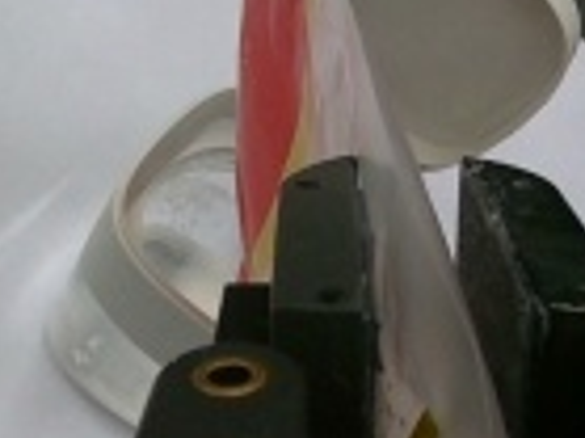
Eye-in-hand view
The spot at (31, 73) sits 36 cm from the camera.
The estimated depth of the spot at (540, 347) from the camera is 8 cm.
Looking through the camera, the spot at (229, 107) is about 27 cm away.
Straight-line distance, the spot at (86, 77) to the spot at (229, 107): 12 cm.
